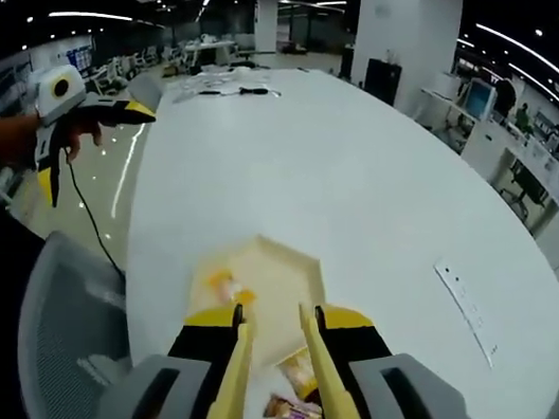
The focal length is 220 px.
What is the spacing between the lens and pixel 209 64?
14.514 ft

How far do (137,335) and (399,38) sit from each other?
10.358ft

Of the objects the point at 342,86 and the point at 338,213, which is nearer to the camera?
the point at 338,213

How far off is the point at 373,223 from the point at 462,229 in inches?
11.22

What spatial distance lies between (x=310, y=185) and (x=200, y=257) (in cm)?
29.7

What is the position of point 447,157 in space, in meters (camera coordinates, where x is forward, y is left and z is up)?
(0.713, -0.689, 0.214)

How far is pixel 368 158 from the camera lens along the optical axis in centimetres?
63.1

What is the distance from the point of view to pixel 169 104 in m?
0.92

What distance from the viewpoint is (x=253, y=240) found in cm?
37.7

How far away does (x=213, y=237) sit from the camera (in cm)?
40.9

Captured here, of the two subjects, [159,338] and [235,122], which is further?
[235,122]

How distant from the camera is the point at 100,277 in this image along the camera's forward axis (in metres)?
0.29

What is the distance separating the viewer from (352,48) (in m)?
2.65

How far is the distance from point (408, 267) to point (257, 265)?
0.29m

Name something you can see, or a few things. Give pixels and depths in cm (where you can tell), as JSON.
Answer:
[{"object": "cream hexagonal tray", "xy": [269, 261], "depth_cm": 37.4}, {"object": "grey mesh chair", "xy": [62, 341]}, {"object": "white strip", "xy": [466, 299]}]

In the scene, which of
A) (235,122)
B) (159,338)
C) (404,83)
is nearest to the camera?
(159,338)

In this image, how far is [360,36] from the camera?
2.30 meters

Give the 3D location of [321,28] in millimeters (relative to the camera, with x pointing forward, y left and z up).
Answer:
(4329, -1083, 4716)
